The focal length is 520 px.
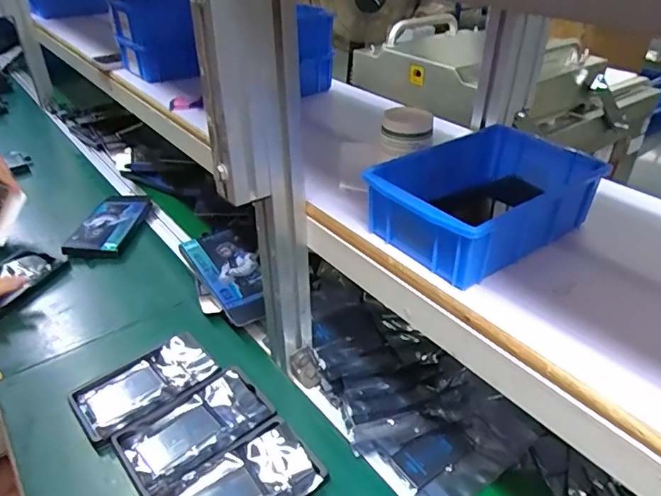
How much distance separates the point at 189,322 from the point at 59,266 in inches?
10.48

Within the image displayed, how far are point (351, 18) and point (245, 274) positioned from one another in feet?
4.411

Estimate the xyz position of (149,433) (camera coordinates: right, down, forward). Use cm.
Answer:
(-19.8, 20.3, 56.7)

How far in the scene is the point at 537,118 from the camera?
1.340 meters

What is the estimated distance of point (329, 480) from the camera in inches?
20.65

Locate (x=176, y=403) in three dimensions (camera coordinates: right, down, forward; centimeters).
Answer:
(-17.6, 17.9, 59.6)

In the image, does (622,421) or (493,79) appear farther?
(493,79)

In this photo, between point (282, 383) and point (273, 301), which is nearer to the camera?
point (273, 301)

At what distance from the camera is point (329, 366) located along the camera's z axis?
62.9 cm

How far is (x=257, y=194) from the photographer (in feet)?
1.622

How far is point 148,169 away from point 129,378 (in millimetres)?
495

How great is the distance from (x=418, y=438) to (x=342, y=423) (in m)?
0.084

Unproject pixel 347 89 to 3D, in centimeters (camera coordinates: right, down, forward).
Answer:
(3.0, -27.1, 88.7)

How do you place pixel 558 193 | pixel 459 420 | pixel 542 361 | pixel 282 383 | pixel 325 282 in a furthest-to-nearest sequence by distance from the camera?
pixel 325 282
pixel 282 383
pixel 459 420
pixel 558 193
pixel 542 361

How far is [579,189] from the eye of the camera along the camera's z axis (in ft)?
1.499

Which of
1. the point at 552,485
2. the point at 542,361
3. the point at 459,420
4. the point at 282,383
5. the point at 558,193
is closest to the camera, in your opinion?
the point at 542,361

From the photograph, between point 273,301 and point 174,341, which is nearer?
point 273,301

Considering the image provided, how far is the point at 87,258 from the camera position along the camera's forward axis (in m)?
0.842

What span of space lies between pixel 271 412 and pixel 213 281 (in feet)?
0.721

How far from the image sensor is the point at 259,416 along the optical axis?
0.576 m

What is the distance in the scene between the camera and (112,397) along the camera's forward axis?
0.604m

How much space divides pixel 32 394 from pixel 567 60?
4.304 ft

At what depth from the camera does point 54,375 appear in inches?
25.04
